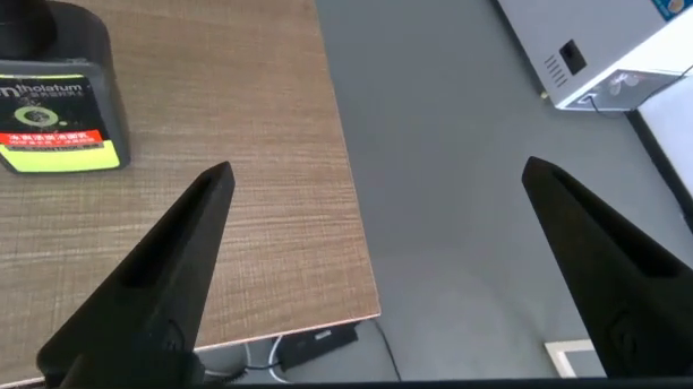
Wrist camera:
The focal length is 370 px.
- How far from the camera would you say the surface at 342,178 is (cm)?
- 29.5 cm
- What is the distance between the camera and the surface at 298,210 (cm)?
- 27.0 cm
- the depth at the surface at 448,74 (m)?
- 1.583 m
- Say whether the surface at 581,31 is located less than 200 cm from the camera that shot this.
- Yep
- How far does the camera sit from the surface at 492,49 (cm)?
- 178.7 cm
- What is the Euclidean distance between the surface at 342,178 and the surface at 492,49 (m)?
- 1.795 m
